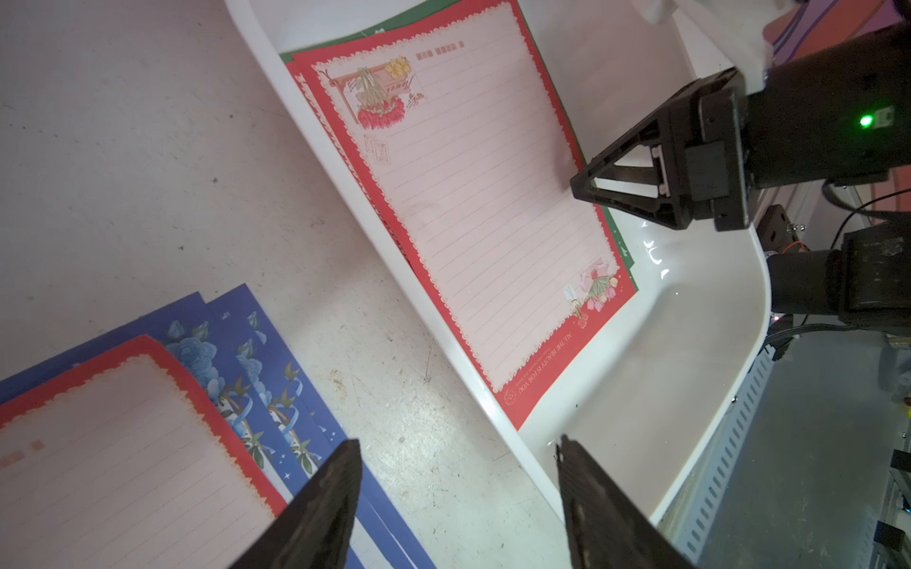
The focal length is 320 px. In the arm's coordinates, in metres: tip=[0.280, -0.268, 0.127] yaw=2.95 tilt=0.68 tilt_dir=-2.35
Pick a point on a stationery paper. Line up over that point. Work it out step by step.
Stationery paper: pixel (434, 101)
Where the gripper would land: (383, 380)
Gap right in the picture ~ 0.030 m
Gap up in the picture ~ 0.172 m
Picture right, in the arm's axes = (cos(yaw), sin(yaw)) = (cos(2.95), sin(2.95)) = (-0.982, 0.190)
Picture up, in the arm's axes = (-sin(yaw), cos(yaw)) = (-0.190, -0.982)
Move = gap right * picture right + gap up * picture up = 0.030 * (-0.982, 0.190) + 0.172 * (-0.190, -0.982) = (-0.062, -0.163) m
New position = tip + move = (0.280, -0.268) + (-0.062, -0.163) = (0.218, -0.431) m
Distance to move = sqrt((-0.062)**2 + (-0.163)**2) = 0.174 m
Lined up before the move (within 0.02 m)? 0.174 >= 0.02, so no
